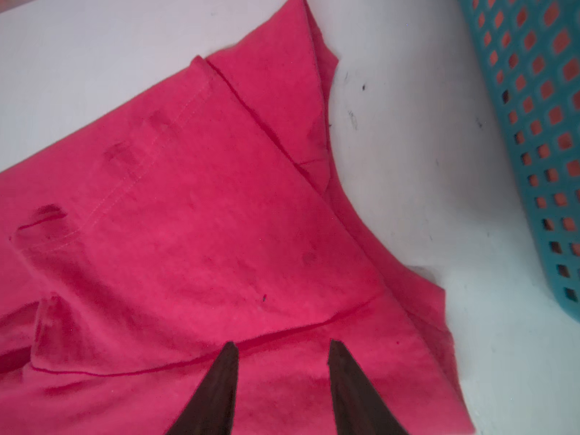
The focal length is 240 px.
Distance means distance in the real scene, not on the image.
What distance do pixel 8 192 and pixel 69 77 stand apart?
98 mm

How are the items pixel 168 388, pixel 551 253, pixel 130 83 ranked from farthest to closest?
pixel 130 83, pixel 168 388, pixel 551 253

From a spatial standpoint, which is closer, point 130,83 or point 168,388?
point 168,388

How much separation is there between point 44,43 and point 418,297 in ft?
1.11

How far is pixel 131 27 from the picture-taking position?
18.7 centimetres

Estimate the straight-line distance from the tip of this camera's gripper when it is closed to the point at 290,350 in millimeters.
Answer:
57

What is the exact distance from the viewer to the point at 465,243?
0.14 metres

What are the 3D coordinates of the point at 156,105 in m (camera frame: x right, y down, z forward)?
(-0.098, -0.077, 0.174)

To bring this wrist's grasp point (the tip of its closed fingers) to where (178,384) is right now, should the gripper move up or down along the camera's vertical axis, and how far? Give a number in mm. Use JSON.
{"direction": "down", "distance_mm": 49}

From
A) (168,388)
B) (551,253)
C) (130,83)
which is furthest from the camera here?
(130,83)

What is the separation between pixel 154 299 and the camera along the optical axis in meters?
0.16

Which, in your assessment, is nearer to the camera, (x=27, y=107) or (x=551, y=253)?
(x=551, y=253)

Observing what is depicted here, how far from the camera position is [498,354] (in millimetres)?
138

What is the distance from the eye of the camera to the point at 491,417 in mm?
136

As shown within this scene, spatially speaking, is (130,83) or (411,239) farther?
(130,83)

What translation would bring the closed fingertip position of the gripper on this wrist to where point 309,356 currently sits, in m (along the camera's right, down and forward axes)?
(0.016, 0.027, 0.050)

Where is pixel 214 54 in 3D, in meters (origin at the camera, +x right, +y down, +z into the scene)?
(-0.054, -0.110, 0.172)

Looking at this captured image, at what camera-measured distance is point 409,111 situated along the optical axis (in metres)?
0.15

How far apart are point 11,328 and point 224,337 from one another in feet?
0.54

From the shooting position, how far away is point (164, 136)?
0.17 m

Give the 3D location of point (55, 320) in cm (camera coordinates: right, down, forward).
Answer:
(-16.7, 6.9, 16.8)

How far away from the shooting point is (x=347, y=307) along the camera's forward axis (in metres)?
0.14

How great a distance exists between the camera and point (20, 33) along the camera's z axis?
20.2 centimetres

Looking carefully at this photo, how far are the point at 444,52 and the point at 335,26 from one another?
7.0 cm

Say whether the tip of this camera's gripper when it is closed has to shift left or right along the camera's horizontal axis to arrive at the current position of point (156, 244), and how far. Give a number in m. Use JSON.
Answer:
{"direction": "left", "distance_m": 0.088}

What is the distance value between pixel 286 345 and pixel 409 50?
0.616 ft

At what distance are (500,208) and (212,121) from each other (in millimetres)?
184
